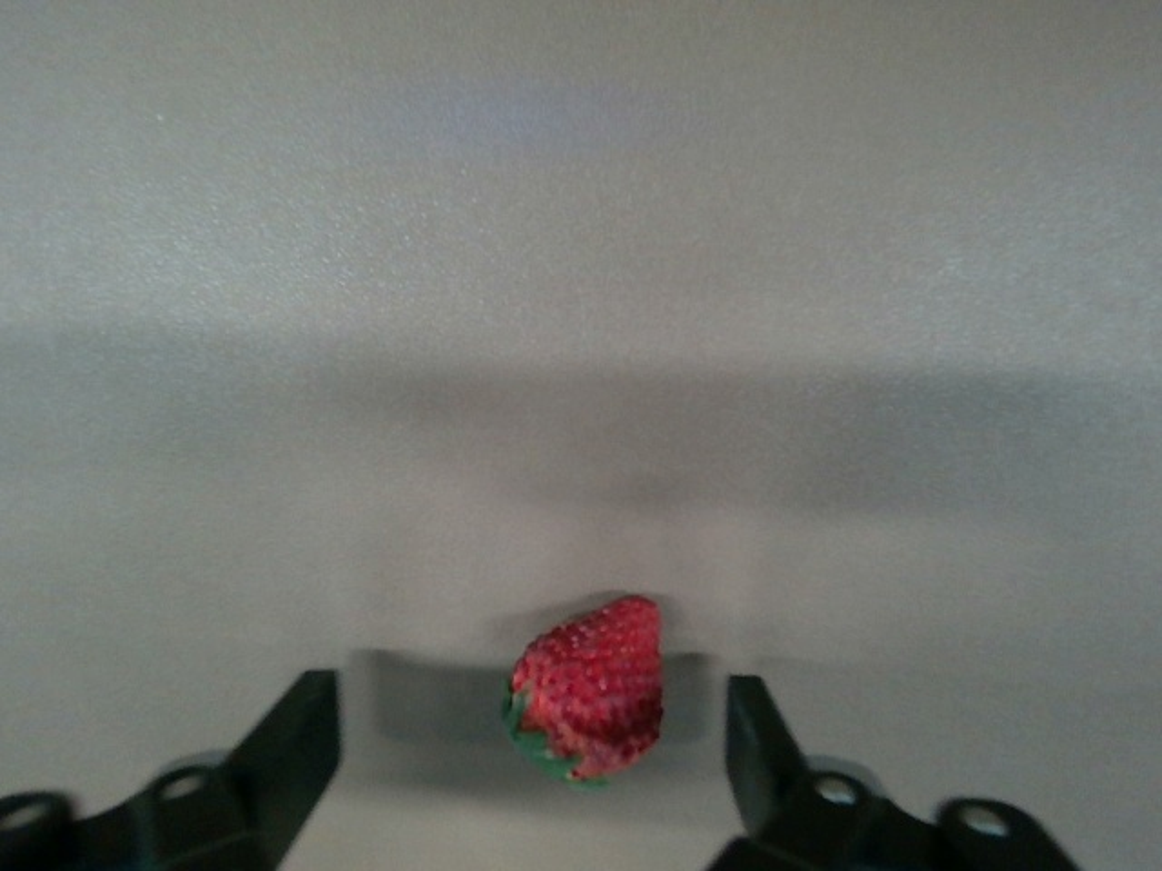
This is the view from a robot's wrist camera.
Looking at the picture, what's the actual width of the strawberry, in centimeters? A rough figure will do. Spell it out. Three centimetres.
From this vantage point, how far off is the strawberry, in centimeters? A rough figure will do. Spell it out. Thirteen centimetres.
